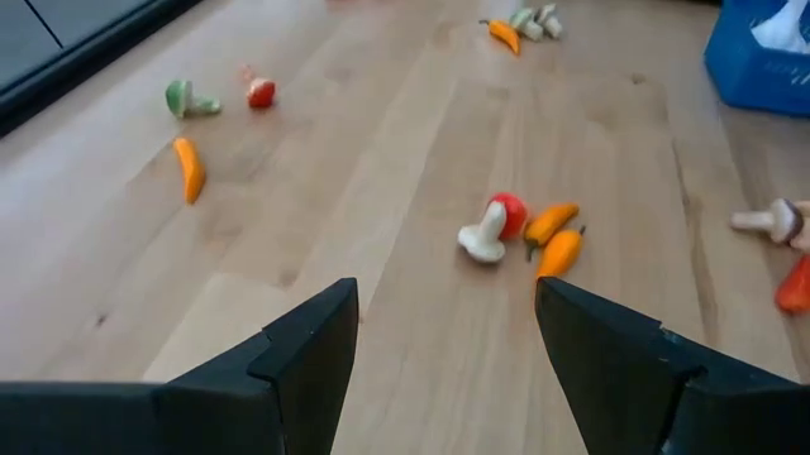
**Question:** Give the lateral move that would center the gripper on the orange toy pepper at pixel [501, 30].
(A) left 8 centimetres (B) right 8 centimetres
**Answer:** (B)

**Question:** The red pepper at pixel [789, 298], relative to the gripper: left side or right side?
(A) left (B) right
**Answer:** (B)

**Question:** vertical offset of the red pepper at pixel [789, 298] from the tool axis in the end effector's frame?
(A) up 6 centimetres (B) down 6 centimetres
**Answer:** (B)

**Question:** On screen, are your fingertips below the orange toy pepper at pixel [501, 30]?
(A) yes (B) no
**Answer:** (A)

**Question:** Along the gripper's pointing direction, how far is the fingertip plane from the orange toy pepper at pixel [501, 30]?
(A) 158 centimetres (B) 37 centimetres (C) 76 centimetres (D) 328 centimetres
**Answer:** (B)

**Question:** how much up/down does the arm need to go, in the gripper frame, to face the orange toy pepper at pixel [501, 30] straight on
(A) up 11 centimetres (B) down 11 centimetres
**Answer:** (A)

